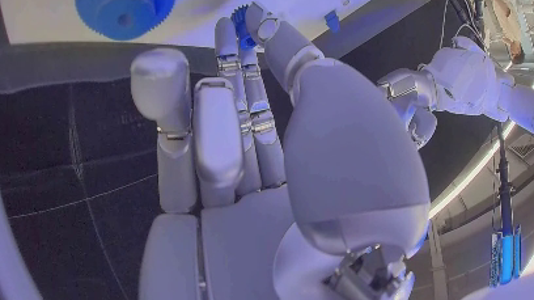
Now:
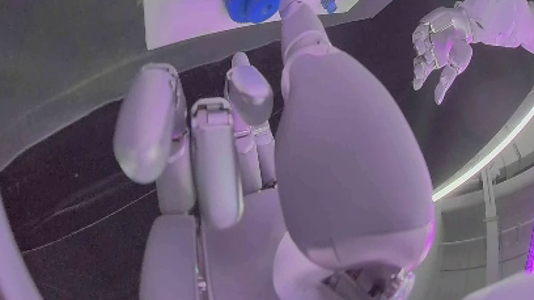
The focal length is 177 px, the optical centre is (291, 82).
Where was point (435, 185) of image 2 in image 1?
hidden
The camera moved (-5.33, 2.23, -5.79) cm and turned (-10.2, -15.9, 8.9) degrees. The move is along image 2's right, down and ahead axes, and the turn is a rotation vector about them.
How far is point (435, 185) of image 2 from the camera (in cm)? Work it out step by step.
Match in image 1: hidden, so can't triangulate
Depth by eye ≈ 96.3 cm
